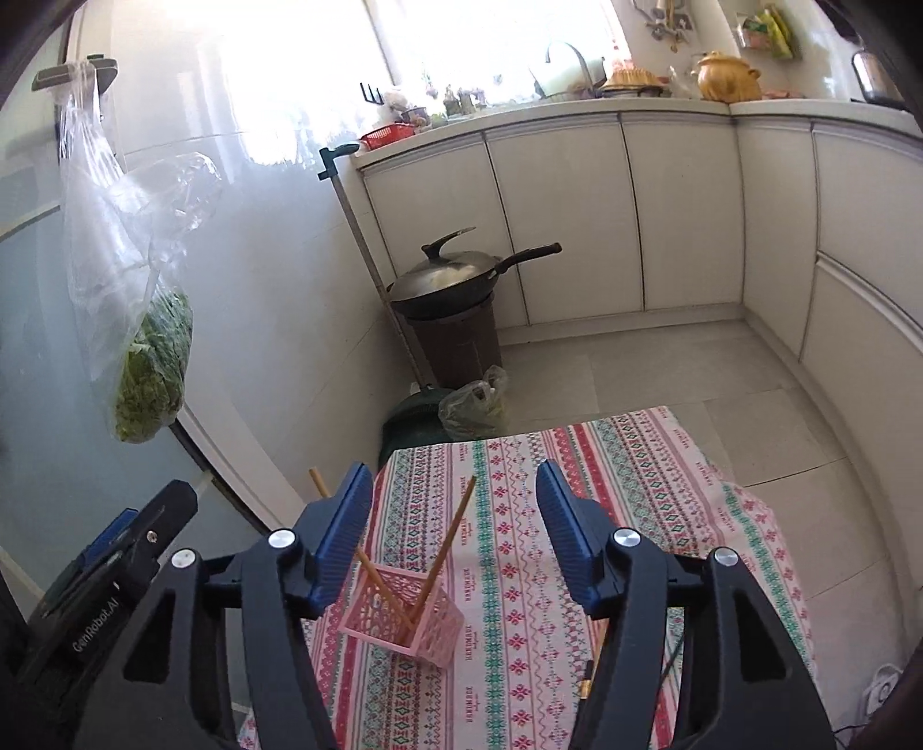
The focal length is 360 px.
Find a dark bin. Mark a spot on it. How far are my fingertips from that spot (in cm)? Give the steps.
Where the fingertips would meet: at (458, 479), depth ≈ 12.9 cm
Dark bin: at (460, 345), depth ≈ 94.4 cm
Forward = object depth - fingertip depth = 94.4 - 12.9 = 81.5 cm
Right of the fingertips ≈ 1.1 cm
Down from the fingertips ≈ -13.3 cm
Total distance = √(forward² + right² + down²) = √(81.5² + 1.1² + (-13.3)²) = 82.6 cm
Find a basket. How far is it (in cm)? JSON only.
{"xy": [370, 621], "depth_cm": 27.4}
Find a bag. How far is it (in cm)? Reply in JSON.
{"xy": [472, 412], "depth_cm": 82.2}
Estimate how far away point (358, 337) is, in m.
0.912
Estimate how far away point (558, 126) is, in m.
0.777
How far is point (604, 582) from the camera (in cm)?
6.6
